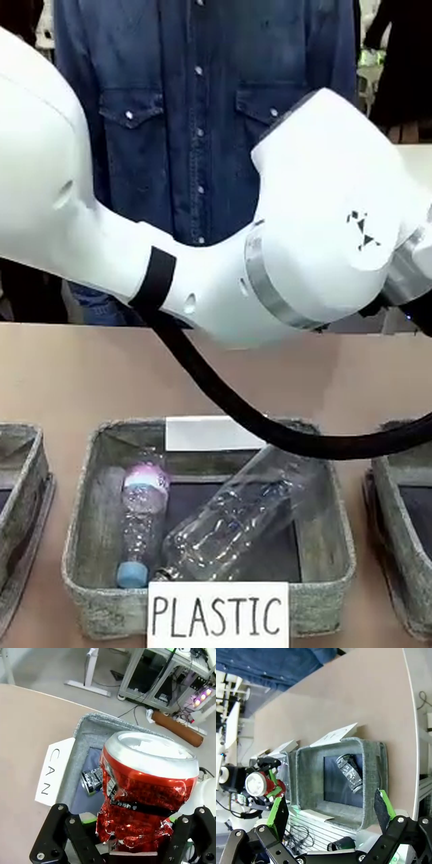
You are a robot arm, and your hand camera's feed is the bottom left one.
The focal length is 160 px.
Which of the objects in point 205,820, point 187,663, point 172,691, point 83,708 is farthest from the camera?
point 172,691

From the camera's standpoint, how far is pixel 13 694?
0.413 m

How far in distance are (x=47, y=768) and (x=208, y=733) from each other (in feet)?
6.703

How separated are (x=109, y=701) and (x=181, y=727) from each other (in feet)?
2.647

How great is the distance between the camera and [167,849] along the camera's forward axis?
7.4cm

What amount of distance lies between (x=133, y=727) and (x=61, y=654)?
1.876 meters

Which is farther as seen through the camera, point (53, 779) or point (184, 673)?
point (184, 673)

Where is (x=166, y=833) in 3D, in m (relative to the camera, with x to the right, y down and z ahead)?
(0.037, 0.050, 0.092)

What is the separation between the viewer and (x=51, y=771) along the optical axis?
293mm

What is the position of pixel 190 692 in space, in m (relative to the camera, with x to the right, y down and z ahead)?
(0.747, -0.587, 1.285)

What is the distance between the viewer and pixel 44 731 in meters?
0.395

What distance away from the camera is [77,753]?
14.47 inches

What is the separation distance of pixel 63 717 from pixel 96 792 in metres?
0.218

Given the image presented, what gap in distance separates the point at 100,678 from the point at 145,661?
504mm

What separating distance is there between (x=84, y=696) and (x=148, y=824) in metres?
1.549

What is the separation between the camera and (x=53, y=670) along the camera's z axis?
1.540 meters

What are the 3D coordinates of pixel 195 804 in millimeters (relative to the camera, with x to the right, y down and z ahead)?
(242, 136, 398)

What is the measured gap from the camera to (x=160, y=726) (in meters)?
1.594

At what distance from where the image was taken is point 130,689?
1.474 metres

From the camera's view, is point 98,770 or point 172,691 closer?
point 98,770

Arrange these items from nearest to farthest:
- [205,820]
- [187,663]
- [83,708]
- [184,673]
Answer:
[205,820] → [83,708] → [187,663] → [184,673]

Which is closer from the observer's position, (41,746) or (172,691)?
(41,746)

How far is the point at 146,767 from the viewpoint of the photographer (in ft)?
0.276
